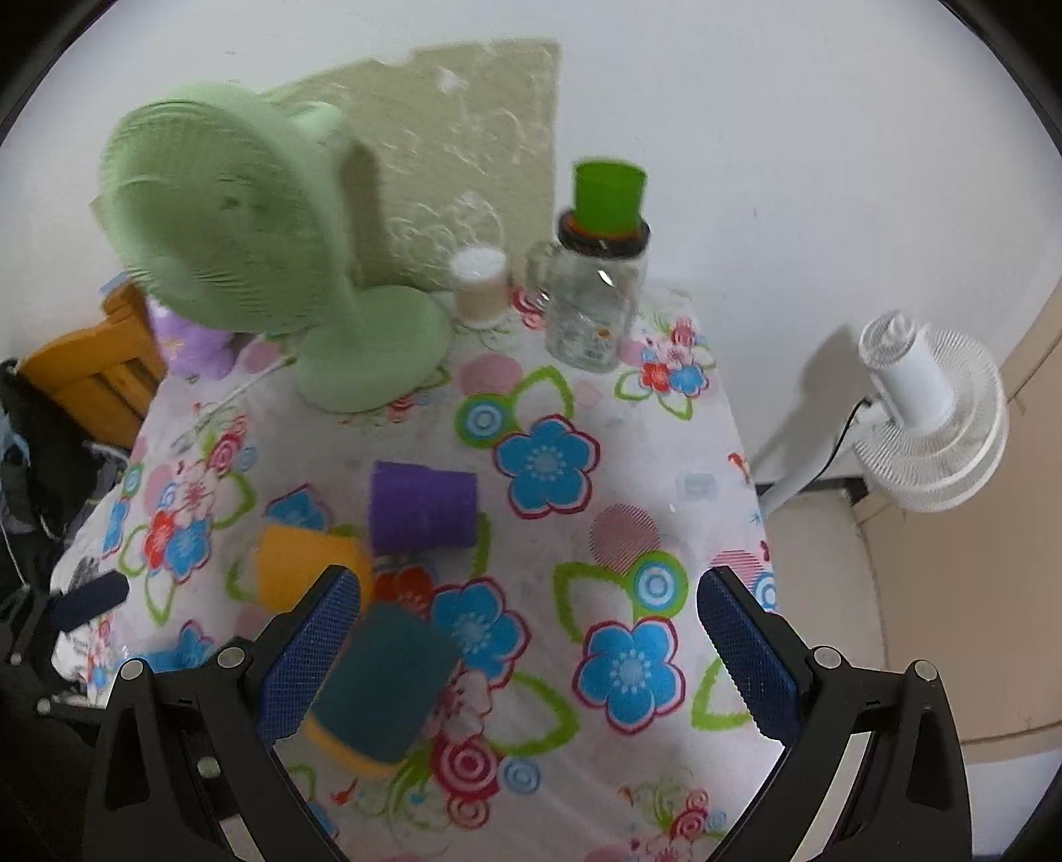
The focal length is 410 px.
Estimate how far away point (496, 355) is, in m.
0.391
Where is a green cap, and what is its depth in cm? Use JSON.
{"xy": [610, 187], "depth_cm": 22.8}
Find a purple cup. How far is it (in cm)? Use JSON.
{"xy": [418, 507], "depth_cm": 25.3}
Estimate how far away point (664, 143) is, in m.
0.296
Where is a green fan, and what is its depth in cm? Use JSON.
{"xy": [223, 213], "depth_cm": 13.4}
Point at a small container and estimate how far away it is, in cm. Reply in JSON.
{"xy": [477, 270], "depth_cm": 35.5}
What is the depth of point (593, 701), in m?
0.238
